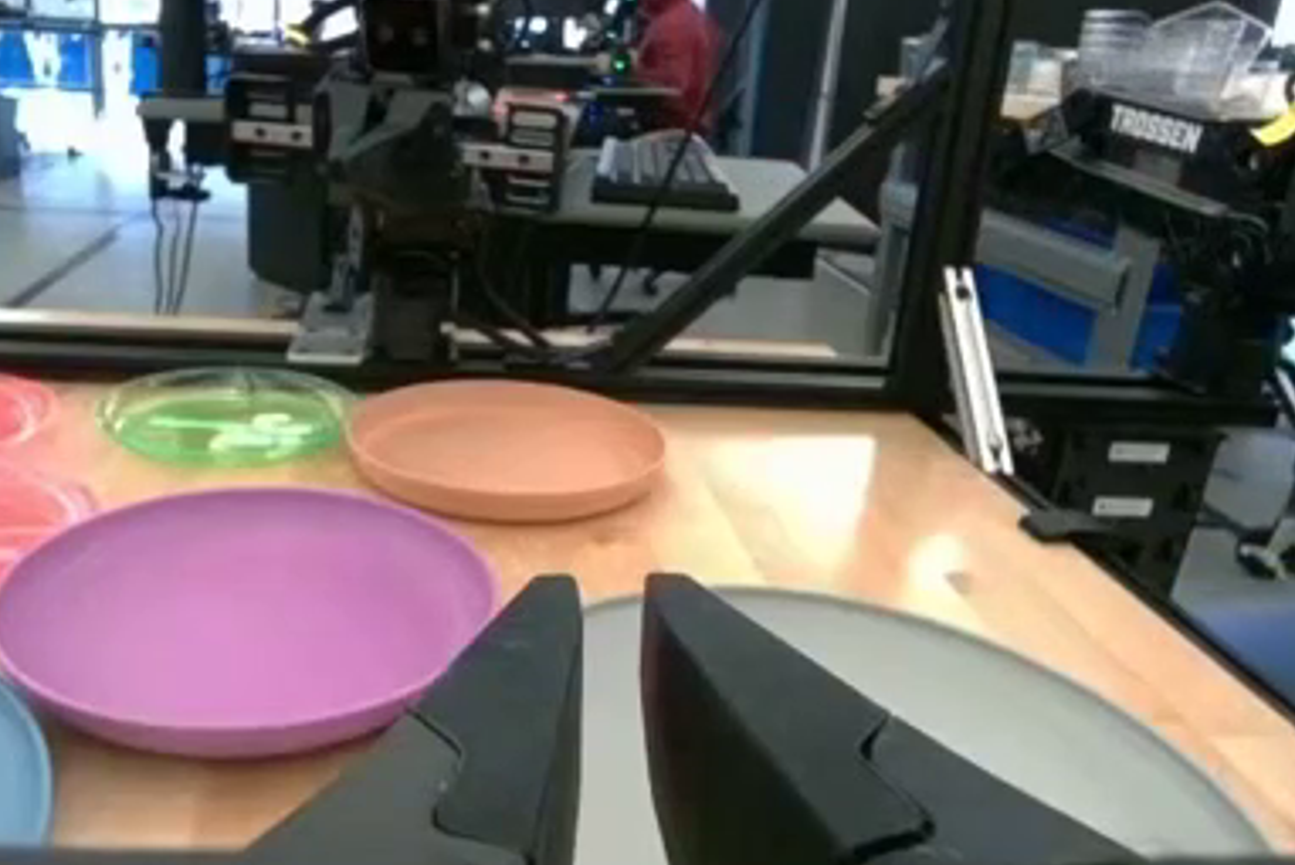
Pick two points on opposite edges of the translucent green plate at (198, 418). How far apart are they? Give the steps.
Real size ≈ 14.2 cm
Edges: (100, 417), (344, 417)
Size in the image = 344 − 100 = 244 px
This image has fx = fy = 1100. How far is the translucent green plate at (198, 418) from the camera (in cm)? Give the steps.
Depth = focal length × real size / size in the image = 1100 × 14.2 / 244 = 64.0 cm
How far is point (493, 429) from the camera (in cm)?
67.1
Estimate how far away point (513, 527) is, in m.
0.560
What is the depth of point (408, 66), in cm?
56.5
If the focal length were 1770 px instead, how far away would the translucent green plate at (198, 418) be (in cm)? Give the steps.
Depth = focal length × real size / size in the image = 1770 × 14.2 / 244 = 103.0 cm
